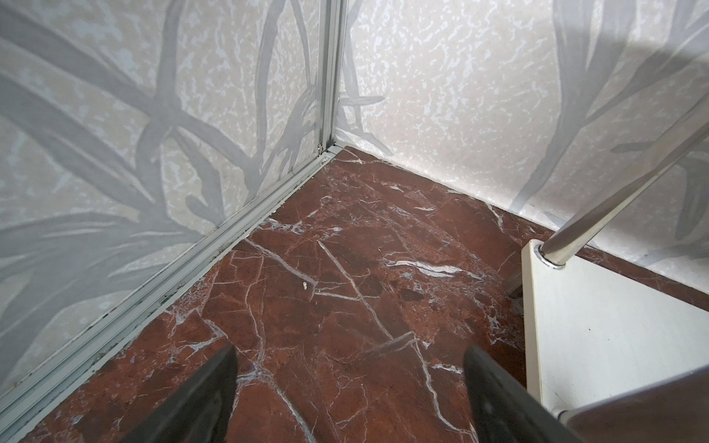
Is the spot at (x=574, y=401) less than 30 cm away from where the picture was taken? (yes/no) Yes.
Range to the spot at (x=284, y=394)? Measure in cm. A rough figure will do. Approx. 21 cm.
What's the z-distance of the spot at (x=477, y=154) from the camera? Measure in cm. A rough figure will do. Approx. 44 cm.
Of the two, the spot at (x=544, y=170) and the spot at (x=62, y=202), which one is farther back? The spot at (x=544, y=170).
